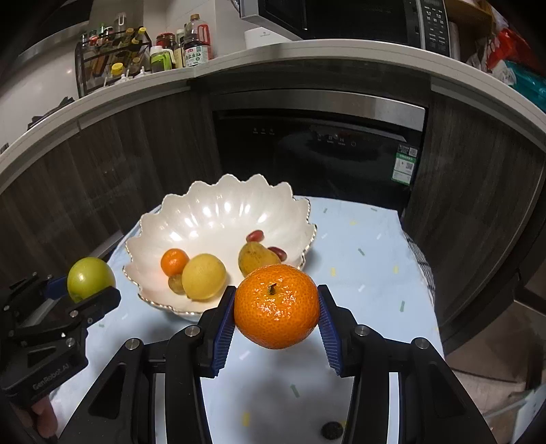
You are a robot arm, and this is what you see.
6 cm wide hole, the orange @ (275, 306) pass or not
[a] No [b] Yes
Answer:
b
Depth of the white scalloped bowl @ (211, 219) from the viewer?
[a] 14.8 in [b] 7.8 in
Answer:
a
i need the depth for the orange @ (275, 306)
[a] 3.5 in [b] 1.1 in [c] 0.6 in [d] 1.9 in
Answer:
a
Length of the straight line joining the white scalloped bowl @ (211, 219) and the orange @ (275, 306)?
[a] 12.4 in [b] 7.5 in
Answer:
a
